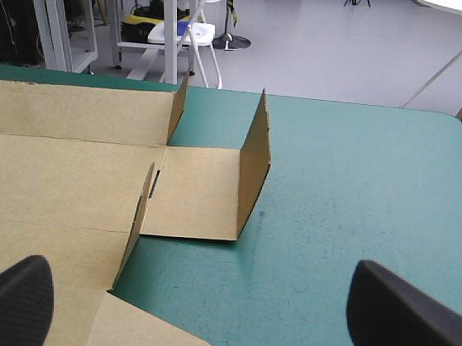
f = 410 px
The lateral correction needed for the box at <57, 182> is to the left.
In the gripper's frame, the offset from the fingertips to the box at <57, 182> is 0.169 m left, 0.103 m down and 0.353 m forward.
